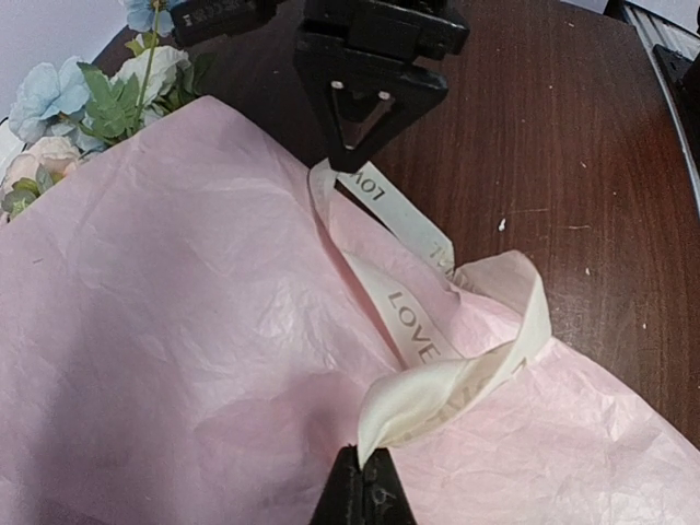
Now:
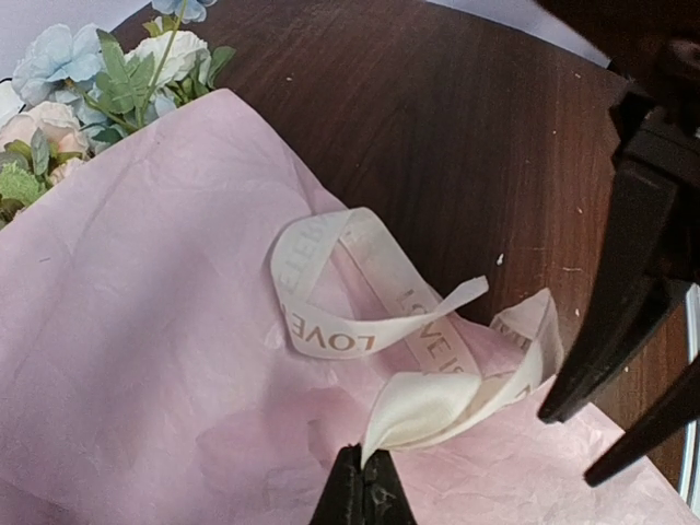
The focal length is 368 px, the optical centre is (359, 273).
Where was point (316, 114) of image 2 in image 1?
[305, 103]
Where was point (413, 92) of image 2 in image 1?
hidden
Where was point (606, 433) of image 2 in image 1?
[618, 398]
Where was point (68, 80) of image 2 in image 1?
[60, 114]
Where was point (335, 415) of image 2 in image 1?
[337, 398]
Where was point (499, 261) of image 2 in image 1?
[501, 227]
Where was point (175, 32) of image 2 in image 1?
[153, 49]
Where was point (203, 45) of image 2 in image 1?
[184, 55]
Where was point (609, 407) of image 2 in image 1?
[628, 366]
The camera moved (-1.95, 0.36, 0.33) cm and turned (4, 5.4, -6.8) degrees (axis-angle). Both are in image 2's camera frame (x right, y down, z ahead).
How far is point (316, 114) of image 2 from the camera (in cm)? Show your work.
Match in image 1: (305, 103)
Lens distortion: too large to triangulate
Depth ~ 27.3 cm
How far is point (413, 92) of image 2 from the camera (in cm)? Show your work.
Match in image 1: hidden, so can't triangulate
Depth ~ 29.4 cm
